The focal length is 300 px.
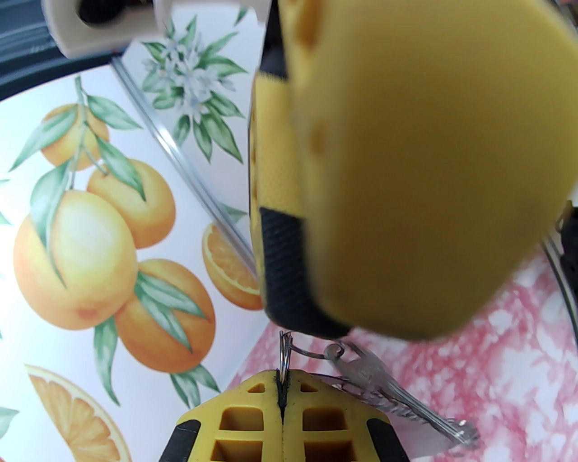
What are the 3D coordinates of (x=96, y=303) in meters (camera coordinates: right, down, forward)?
(-0.383, 0.147, 0.529)

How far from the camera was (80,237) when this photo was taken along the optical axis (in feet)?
1.792

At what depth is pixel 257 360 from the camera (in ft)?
2.245

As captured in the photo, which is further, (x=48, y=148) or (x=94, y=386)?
(x=48, y=148)

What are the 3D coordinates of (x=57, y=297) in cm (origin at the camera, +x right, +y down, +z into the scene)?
(-44.8, 12.9, 46.5)

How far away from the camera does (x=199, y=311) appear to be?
0.713 meters

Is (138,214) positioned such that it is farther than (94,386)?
Yes

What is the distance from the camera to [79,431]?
14.88 inches

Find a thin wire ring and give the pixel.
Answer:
[285,357]

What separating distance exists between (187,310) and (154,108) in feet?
1.880

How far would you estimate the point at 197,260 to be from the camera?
763 millimetres

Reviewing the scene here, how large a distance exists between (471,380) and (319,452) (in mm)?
369

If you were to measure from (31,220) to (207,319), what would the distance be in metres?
0.488

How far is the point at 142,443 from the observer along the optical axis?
1.513 ft

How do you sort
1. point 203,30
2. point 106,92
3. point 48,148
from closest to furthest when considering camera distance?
1. point 48,148
2. point 203,30
3. point 106,92

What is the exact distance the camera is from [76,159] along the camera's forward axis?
1.919 feet

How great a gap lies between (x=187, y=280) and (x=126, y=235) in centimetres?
18.9

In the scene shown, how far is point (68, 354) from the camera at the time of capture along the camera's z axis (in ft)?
1.440
